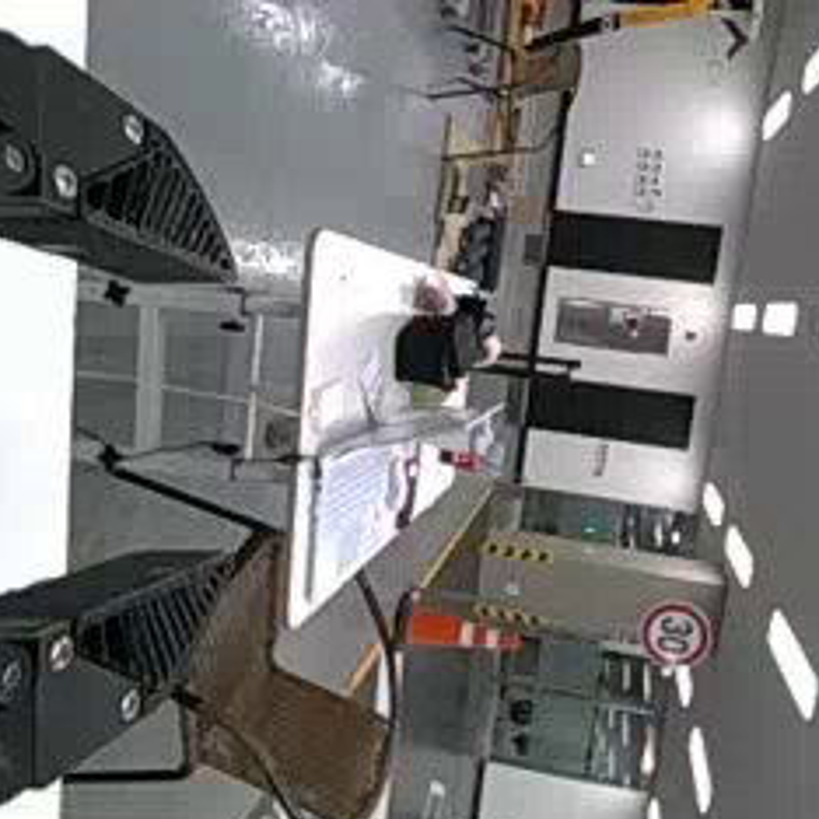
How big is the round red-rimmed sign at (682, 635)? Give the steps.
Actual span ≈ 45.9 cm
Edges: (642, 635), (712, 635)
Span in the image = 712 - 642 = 70 px
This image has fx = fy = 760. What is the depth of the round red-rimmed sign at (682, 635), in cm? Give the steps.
Distance from the camera = focal length × actual span / span in the image = 760 × 45.9 / 70 = 498.3 cm
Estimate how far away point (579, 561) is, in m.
7.910
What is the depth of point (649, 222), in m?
9.380
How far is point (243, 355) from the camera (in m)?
2.326
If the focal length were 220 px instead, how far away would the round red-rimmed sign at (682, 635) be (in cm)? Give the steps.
Distance from the camera = focal length × actual span / span in the image = 220 × 45.9 / 70 = 144.3 cm
